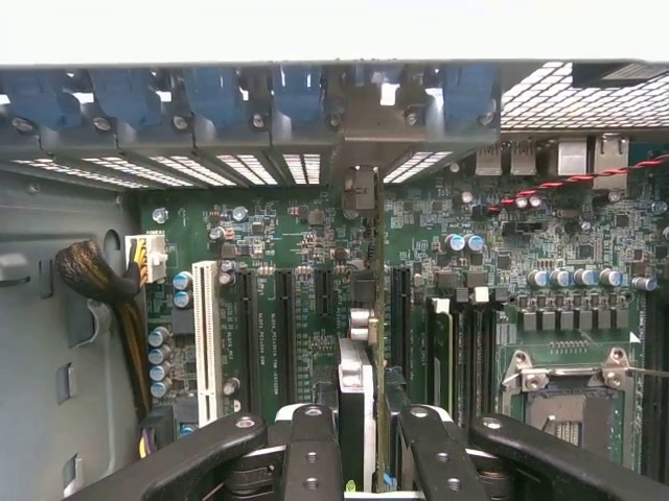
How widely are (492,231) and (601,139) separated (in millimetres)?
65

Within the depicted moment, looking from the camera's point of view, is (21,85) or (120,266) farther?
(120,266)

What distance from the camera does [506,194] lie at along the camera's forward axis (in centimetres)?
22.1

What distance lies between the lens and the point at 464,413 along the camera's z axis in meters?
0.225

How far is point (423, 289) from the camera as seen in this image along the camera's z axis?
223 millimetres

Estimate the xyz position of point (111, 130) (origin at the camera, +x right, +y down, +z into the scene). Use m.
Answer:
(-0.058, -0.033, 0.107)

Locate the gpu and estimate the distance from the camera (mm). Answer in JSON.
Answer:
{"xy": [355, 403], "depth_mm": 132}

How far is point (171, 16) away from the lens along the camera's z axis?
0.066 m

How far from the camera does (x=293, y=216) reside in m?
0.218

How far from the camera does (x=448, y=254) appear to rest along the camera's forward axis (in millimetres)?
222

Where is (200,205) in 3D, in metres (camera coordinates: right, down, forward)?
(-0.070, -0.027, 0.216)

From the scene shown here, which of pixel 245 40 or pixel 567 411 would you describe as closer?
pixel 245 40

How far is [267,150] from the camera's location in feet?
0.386

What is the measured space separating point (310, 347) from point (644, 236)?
0.194m

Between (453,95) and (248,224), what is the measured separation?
0.465 feet

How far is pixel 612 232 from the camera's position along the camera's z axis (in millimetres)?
225

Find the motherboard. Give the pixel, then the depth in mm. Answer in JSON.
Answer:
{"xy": [292, 252], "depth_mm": 219}

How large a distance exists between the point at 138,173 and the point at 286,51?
0.362 ft

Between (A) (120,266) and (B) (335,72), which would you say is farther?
(A) (120,266)
